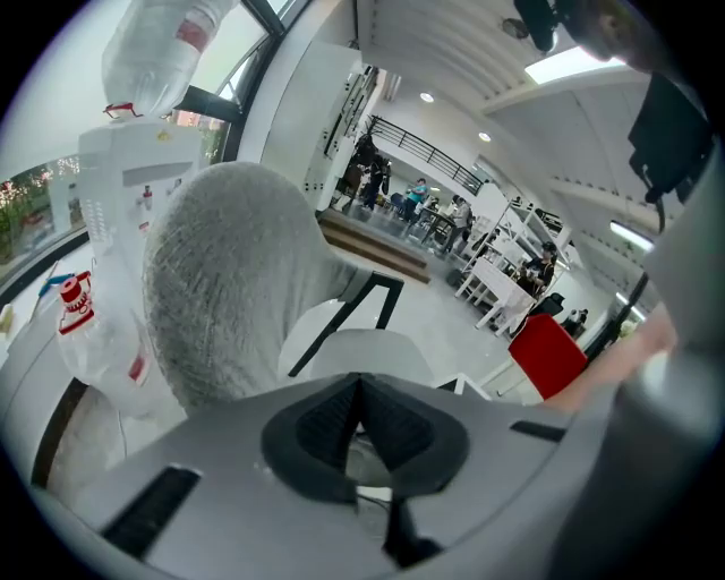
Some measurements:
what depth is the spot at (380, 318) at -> I'd say 22.4 in.
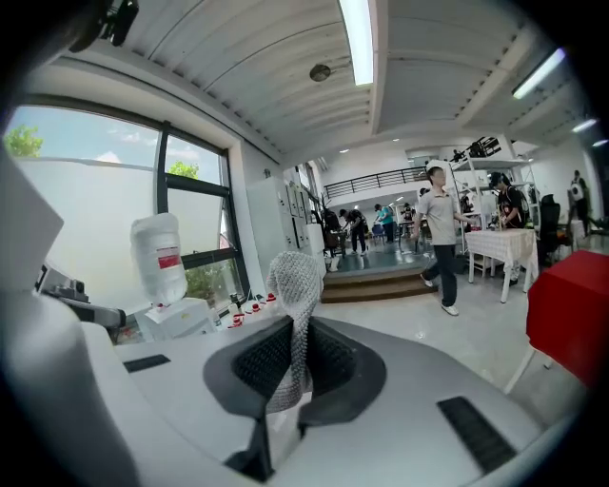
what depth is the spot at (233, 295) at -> I'd say 55.6 in.
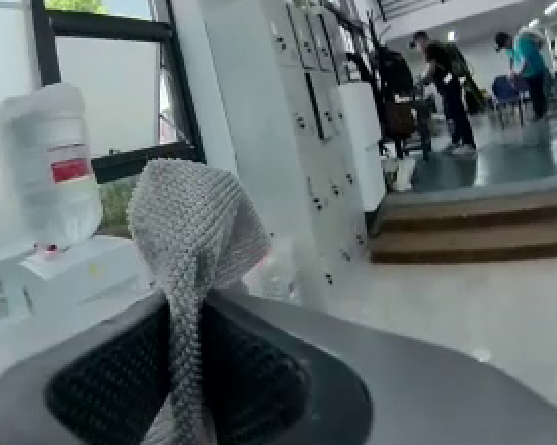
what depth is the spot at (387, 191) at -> I'd say 111.5 in.
